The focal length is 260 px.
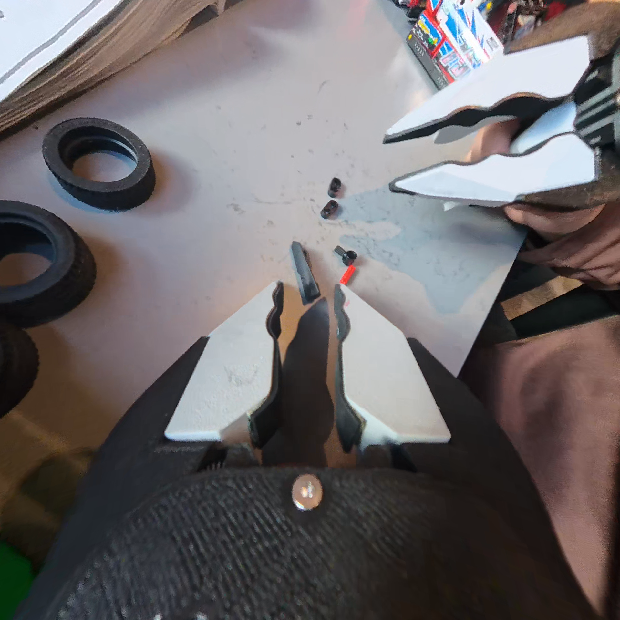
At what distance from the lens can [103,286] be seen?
12.4 cm

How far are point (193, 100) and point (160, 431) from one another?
0.198m

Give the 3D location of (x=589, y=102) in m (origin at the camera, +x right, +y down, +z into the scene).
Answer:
(0.150, -0.111, 0.139)

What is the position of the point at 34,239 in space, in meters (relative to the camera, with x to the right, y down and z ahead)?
(-0.121, -0.031, 0.114)

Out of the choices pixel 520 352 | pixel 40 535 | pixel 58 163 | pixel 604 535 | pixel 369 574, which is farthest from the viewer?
pixel 520 352

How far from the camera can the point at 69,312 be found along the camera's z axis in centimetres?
11.7

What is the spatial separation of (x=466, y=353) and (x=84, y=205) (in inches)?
9.98

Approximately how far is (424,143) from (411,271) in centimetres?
14.1

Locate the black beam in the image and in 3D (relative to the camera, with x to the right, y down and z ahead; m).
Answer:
(304, 274), at (-0.003, -0.021, 0.157)

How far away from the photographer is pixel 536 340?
248mm

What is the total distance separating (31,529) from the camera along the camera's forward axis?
0.314 ft

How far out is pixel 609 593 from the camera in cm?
13.3

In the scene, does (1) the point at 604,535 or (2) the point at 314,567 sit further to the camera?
(1) the point at 604,535

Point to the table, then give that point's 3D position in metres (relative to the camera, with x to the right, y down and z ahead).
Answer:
(217,100), at (-0.062, -0.141, 0.175)

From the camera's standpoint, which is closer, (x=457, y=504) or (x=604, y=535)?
(x=457, y=504)

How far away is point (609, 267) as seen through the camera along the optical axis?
23.2 cm

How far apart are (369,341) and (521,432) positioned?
194 mm

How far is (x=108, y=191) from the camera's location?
0.400ft

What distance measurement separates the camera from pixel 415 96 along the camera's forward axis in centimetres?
26.1
